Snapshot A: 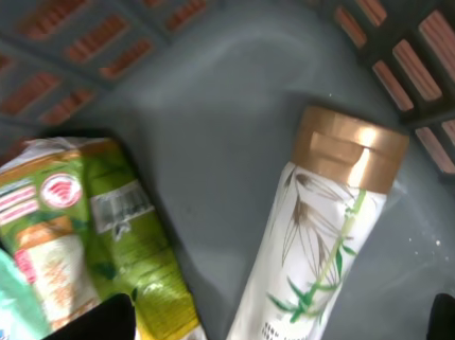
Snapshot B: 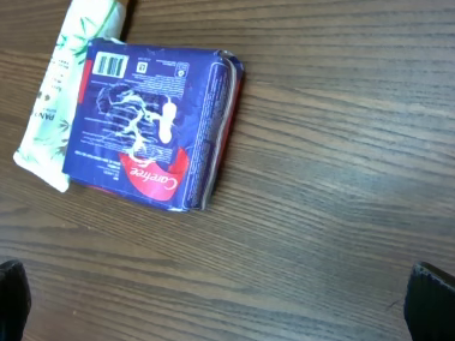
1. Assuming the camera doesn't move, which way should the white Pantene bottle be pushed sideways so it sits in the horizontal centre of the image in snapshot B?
Right
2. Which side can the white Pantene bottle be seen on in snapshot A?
Right
